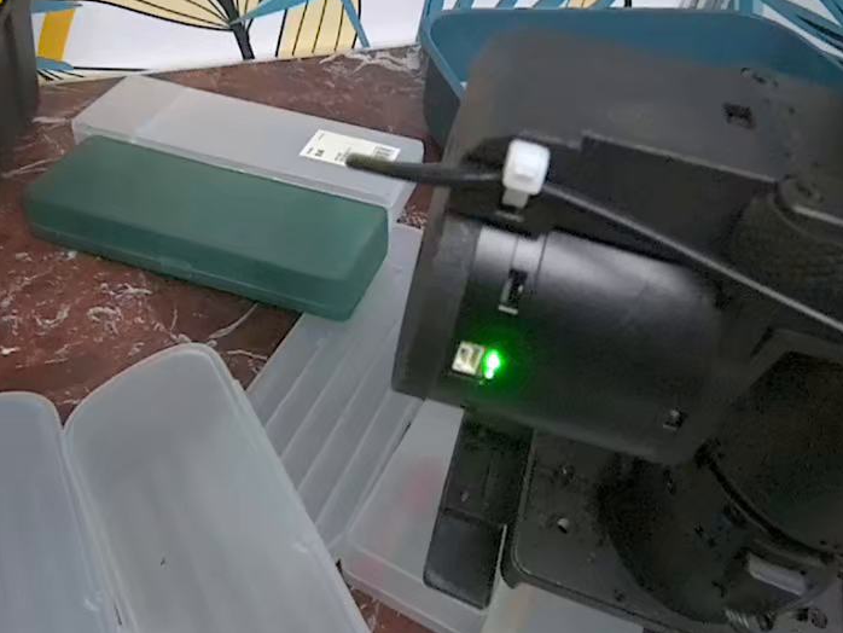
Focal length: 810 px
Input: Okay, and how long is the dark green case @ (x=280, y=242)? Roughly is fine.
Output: Measured along its longest side, the dark green case @ (x=280, y=242) is about 20 centimeters.
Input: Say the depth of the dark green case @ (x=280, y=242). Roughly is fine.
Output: The range from the camera to the dark green case @ (x=280, y=242) is 43 centimeters.
